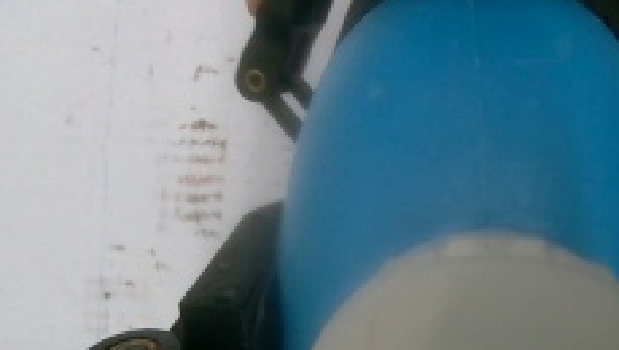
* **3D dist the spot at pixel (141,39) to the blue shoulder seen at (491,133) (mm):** 354
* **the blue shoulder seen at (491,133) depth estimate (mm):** 61
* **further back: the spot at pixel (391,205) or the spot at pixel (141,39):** spot at pixel (141,39)
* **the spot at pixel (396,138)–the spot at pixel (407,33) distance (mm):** 15
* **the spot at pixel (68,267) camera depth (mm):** 397
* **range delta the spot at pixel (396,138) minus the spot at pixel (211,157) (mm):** -309
